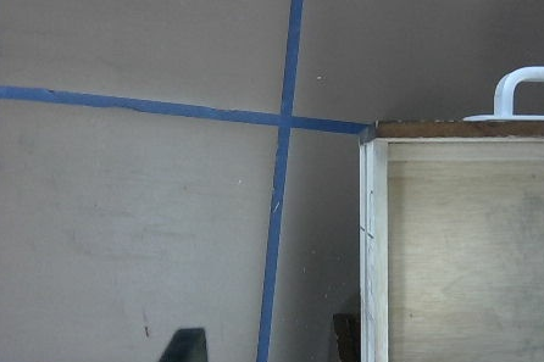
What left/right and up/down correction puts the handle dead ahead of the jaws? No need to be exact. right: 10cm, up: 7cm
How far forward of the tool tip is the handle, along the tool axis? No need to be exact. about 20cm
